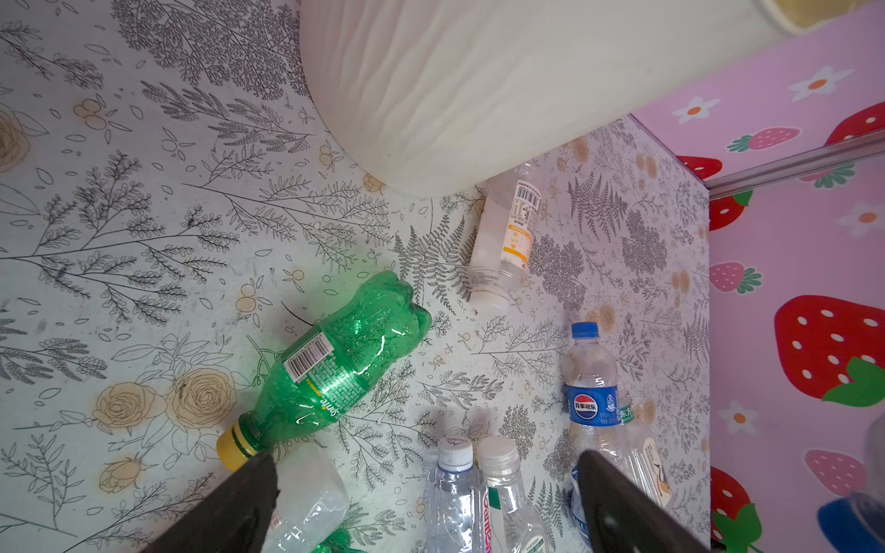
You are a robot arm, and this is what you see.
If someone slid the green bottle at (330, 367) farther out on the gripper's same side, would it move right or left as seen by the camera? Left.
To focus on the green bottle at (330, 367) instead of the white-labelled bottle at (508, 223), should a photographer set the lens farther or nearer? Nearer.
If a person has spotted the white-labelled bottle at (508, 223), is looking rightward in the picture the right advice for finding the green bottle at (330, 367)? No.
